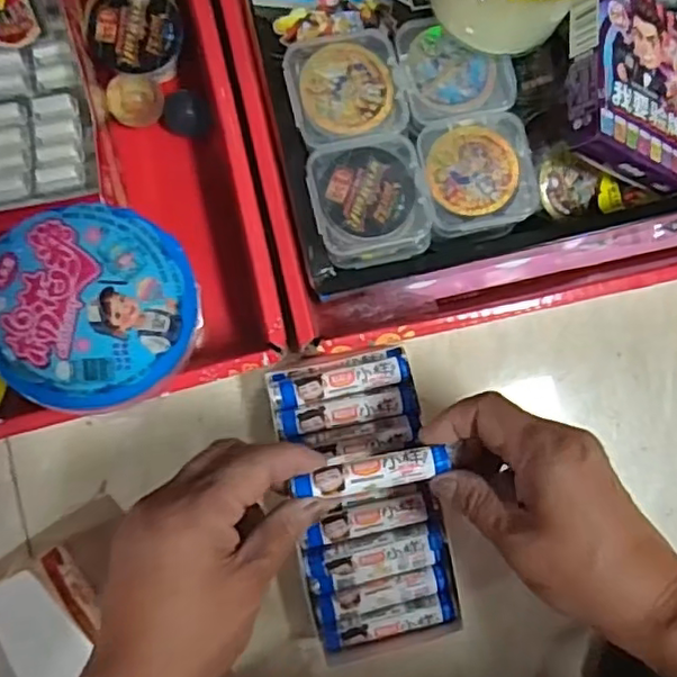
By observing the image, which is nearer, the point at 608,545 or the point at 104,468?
the point at 608,545

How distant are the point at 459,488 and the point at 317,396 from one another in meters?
0.103

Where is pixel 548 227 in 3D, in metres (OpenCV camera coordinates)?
(0.117, -0.062, 0.378)

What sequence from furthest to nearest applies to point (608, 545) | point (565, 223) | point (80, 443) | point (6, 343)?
point (80, 443)
point (565, 223)
point (6, 343)
point (608, 545)

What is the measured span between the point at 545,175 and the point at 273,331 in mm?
172

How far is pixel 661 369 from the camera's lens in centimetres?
46.4

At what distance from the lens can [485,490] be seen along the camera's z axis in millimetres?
329

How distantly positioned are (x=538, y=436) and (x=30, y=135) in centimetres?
27.4

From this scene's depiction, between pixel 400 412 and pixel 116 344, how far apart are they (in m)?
0.160

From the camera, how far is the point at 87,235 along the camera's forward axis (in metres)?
0.322

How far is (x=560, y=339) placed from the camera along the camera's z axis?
45.7 centimetres

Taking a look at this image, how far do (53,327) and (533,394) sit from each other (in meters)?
0.286

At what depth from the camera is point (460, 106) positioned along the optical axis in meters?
0.345

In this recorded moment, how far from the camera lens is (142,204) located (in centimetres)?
40.1

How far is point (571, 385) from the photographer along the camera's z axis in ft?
1.501

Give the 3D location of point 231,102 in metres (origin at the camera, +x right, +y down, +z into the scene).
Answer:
(-0.052, -0.117, 0.346)

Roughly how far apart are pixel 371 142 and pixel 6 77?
0.180m

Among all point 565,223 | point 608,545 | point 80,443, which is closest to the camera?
point 608,545

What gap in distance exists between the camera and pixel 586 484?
0.295 m

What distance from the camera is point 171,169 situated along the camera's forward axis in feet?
1.317

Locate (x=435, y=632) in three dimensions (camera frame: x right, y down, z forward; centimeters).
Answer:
(5.8, 17.1, 41.1)

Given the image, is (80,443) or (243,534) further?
(80,443)

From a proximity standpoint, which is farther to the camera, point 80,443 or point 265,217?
point 80,443
